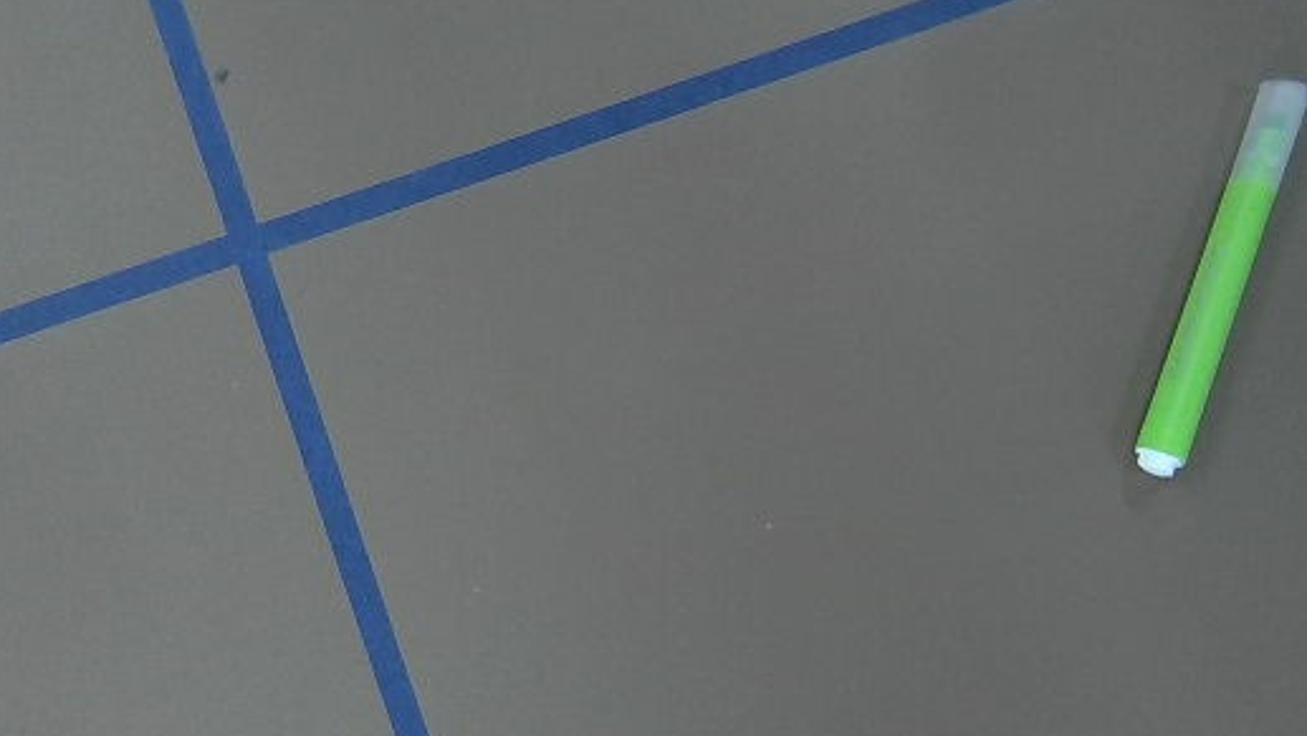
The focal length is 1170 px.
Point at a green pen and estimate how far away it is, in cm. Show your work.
Location: (1219, 279)
Edge pixels: (1153, 476), (1288, 81)
Size in pixels = sqrt((1288 - 1153)^2 + (476 - 81)^2) = 417 px
Actual size: about 13.5 cm
Distance = focal length * actual size / size in pixels = 1170 * 13.5 / 417 = 37.9 cm
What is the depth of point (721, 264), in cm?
38.3
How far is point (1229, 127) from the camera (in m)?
0.389
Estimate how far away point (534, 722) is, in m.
0.376
